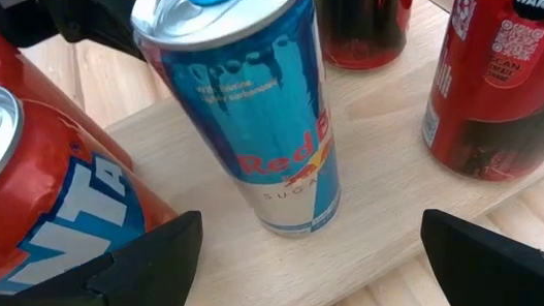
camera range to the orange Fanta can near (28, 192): 3.7 inches
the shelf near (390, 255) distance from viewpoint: 6.9 inches
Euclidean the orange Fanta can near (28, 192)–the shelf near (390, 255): 6.3 inches
